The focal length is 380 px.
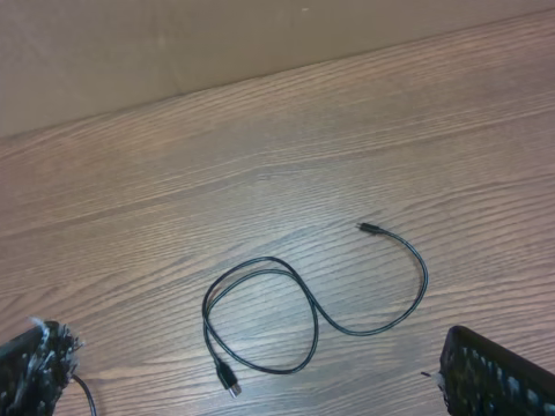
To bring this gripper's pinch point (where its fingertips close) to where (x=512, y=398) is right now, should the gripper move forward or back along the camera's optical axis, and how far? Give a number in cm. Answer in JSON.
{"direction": "back", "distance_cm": 2.3}

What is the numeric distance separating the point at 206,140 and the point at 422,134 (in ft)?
1.032

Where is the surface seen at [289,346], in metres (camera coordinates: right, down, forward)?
(0.015, 0.170, 0.462)

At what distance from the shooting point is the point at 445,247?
494 millimetres

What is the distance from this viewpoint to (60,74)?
0.486m

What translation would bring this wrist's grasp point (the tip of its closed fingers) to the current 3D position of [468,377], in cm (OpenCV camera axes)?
(4.7, 0.4, -0.9)

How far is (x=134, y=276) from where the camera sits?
0.495 metres

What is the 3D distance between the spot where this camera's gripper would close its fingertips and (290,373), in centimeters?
39.4

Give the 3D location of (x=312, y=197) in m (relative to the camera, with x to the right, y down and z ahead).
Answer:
(0.048, -0.015, 0.523)

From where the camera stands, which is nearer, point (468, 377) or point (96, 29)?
point (468, 377)

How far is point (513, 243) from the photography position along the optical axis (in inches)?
19.39

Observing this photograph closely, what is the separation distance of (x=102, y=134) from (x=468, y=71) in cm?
56.8

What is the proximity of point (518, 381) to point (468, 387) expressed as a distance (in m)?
0.018

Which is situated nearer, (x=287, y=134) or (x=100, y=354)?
(x=100, y=354)

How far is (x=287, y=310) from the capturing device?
1.561 feet

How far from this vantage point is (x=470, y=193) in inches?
20.30

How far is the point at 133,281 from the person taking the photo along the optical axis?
1.620 feet

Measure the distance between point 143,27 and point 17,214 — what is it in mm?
327

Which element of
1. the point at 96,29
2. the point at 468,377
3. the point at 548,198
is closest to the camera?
the point at 468,377

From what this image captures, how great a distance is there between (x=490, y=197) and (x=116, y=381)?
54.1cm

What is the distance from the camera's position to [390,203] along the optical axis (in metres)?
0.515

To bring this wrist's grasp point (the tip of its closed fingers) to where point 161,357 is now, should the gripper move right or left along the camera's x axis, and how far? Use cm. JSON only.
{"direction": "left", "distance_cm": 14.1}

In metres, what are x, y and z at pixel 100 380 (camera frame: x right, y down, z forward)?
(-0.221, 0.215, 0.456)

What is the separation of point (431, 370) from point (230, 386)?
23.9 cm

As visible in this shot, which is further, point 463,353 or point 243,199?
point 243,199

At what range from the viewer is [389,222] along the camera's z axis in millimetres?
507

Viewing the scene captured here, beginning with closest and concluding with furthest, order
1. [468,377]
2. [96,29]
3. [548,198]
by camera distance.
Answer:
[468,377]
[96,29]
[548,198]
